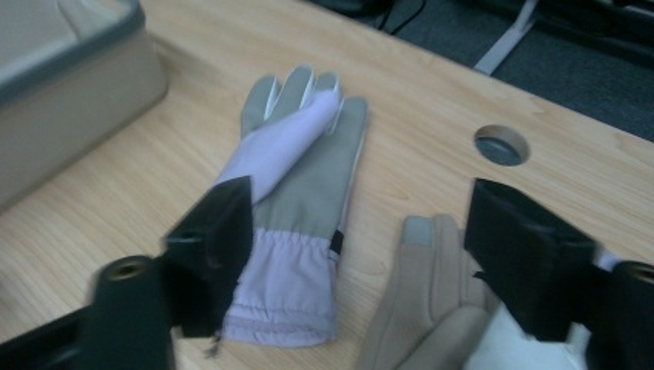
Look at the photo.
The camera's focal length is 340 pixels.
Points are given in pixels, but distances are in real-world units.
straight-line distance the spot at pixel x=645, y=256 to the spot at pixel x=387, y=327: 20.2cm
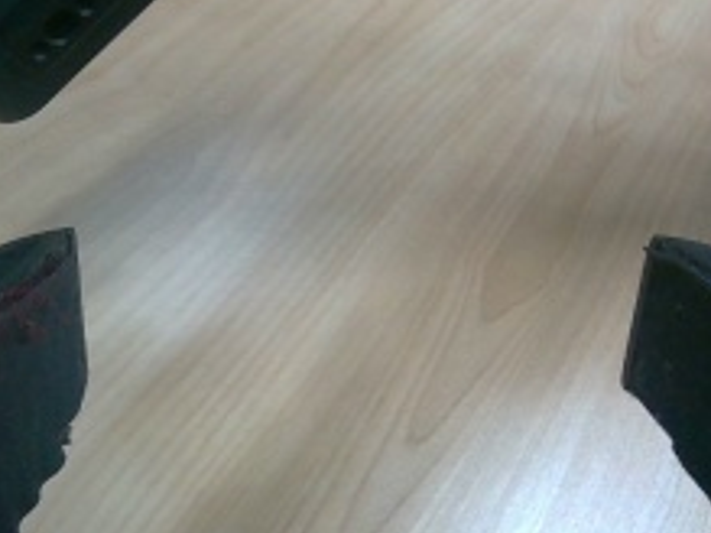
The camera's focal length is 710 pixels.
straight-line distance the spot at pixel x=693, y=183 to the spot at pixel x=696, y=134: 3.6cm
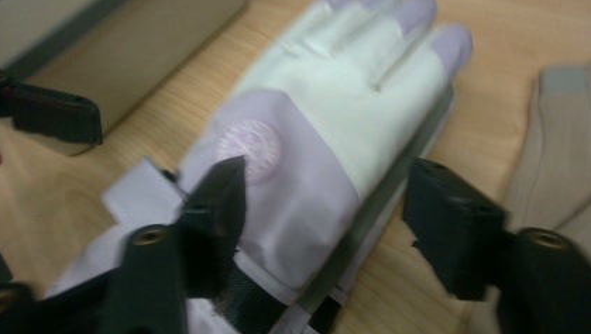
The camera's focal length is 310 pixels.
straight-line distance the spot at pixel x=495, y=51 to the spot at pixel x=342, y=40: 13.4cm
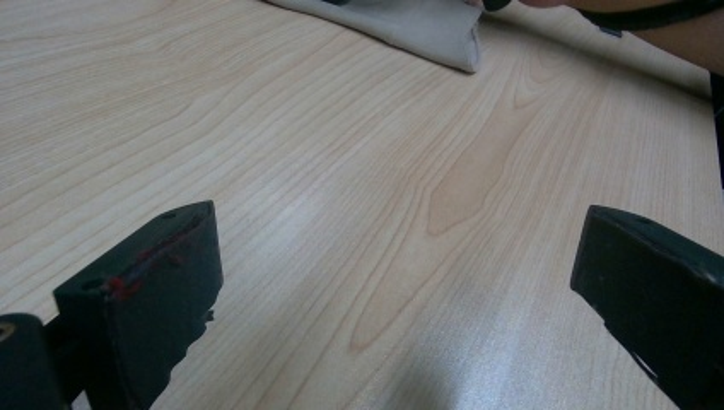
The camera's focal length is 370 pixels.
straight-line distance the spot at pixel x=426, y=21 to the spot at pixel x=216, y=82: 15.3cm
